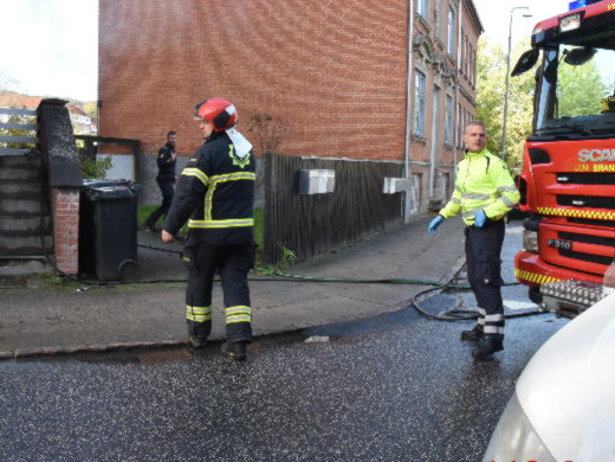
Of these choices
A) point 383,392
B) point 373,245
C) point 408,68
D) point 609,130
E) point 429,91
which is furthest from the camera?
point 429,91

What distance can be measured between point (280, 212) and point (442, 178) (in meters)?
15.0

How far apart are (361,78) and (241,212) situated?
11.6 metres

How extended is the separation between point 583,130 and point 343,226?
20.8 ft

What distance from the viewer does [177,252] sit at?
356 inches

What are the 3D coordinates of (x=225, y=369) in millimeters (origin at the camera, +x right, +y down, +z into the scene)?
(-568, 949, 4374)

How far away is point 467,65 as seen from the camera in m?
30.1

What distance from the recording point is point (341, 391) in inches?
157

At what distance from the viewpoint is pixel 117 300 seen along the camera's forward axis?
6.26m

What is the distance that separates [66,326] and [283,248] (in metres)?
3.66

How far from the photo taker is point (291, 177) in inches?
340

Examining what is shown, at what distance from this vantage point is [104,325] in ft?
17.4

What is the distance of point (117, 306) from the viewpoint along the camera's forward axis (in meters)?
6.00

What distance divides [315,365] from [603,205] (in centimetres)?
235

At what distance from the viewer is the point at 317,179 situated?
921 centimetres

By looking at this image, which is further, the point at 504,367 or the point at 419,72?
the point at 419,72

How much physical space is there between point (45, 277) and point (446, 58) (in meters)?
17.6

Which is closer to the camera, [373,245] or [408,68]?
[373,245]

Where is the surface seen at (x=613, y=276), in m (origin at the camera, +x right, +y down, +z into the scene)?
(1.72, 0.25, 3.66)

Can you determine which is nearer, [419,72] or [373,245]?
[373,245]

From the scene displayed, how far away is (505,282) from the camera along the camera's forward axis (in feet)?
26.4

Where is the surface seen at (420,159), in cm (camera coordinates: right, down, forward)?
(318, -203, 1798)

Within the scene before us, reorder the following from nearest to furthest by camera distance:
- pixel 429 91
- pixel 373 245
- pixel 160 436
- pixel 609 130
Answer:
1. pixel 160 436
2. pixel 609 130
3. pixel 373 245
4. pixel 429 91
